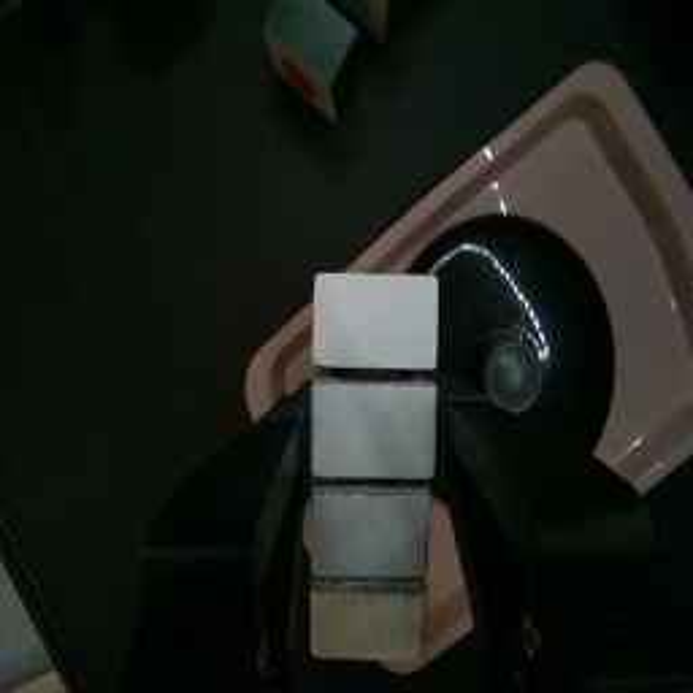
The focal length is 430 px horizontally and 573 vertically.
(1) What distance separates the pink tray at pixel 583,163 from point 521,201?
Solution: 3.6 cm
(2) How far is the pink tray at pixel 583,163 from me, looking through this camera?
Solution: 22.0 cm
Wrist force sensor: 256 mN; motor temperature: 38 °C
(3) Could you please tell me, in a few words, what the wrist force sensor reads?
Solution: 256 mN
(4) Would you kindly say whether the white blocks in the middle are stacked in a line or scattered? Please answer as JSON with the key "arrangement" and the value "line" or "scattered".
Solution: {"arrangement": "line"}
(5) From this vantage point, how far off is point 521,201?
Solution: 22.0 cm
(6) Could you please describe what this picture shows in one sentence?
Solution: A dark gripper is around a row of pale blocks above a dark surface, with a pink tray and a round, glossy black item with a knob behind them, and a greenish block with a red mark near the top.
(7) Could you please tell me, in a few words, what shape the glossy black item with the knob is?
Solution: Round, like a disc
